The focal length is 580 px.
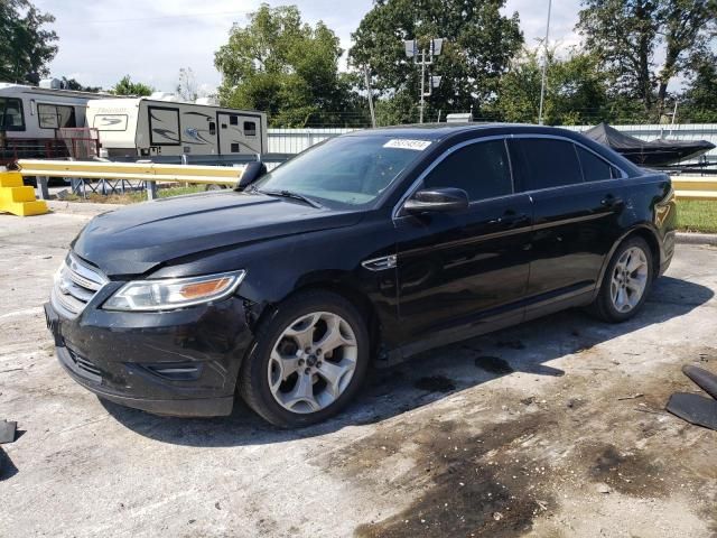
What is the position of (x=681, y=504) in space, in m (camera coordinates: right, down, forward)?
(1.41, 1.03, 2.53)

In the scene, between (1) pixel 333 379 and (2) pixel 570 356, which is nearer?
(1) pixel 333 379

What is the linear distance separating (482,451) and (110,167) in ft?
36.1

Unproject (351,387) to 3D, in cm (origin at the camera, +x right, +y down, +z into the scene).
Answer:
(-4, 67, 328)

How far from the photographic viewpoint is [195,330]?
274cm

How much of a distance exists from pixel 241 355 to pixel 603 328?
3247 mm

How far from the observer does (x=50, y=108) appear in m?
20.9

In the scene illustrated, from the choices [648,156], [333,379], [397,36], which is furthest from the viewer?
[397,36]

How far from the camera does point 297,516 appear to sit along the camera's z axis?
246 centimetres

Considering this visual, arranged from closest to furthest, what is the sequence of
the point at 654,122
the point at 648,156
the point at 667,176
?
1. the point at 667,176
2. the point at 648,156
3. the point at 654,122

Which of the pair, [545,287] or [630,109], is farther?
[630,109]

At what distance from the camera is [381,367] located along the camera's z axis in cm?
340

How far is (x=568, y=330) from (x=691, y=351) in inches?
34.8

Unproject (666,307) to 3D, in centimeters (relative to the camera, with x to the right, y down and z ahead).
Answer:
(281, 35, 531)

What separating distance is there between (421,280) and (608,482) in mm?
1420

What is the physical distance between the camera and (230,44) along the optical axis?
59.8 m

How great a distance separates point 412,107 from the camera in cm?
4562

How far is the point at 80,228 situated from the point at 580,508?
30.4ft

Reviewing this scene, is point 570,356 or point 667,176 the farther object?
point 667,176

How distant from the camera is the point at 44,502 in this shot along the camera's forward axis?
2.53 m

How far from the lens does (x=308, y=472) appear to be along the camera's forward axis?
109 inches

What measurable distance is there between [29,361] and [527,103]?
1600 inches

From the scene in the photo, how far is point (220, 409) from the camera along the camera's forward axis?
2.88 metres
